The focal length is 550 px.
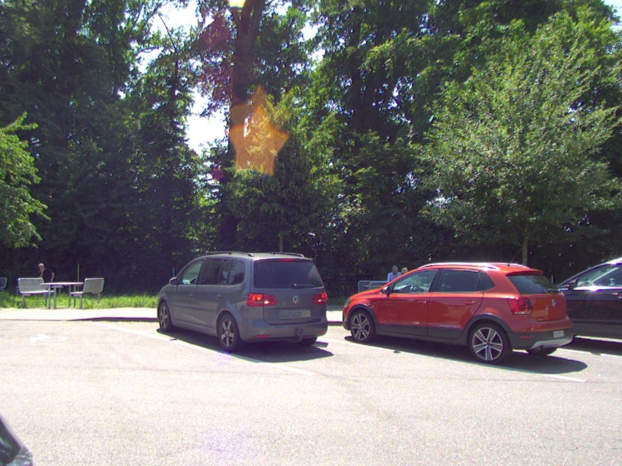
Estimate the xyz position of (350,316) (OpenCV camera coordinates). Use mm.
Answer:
(714, 1546, 10805)

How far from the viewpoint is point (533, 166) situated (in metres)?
17.0

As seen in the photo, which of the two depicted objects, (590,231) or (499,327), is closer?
(499,327)

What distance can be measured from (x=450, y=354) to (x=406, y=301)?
3.72 feet

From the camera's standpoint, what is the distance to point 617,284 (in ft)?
34.6

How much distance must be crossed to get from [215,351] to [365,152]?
1929 cm

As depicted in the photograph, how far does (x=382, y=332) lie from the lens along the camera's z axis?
10.4 meters

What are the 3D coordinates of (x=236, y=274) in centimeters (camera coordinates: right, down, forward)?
(-127, 69, 934)

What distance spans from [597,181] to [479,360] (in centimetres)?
1219

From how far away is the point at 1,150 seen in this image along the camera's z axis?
695 inches

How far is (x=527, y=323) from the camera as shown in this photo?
28.0ft

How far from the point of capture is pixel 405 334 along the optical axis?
9.92 meters

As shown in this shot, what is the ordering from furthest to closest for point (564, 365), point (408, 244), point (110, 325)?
1. point (408, 244)
2. point (110, 325)
3. point (564, 365)

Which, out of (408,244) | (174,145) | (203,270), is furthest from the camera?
(174,145)

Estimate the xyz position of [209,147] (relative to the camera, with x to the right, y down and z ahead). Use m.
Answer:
(-5.75, -4.68, 31.03)

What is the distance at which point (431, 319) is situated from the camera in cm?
954

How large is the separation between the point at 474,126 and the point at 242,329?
12.8 m

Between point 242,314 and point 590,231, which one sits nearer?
point 242,314

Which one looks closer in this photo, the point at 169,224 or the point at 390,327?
the point at 390,327

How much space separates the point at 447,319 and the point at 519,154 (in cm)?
908

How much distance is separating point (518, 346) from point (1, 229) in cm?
1507

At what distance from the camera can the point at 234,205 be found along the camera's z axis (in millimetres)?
18804

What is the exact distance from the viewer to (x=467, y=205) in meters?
18.7
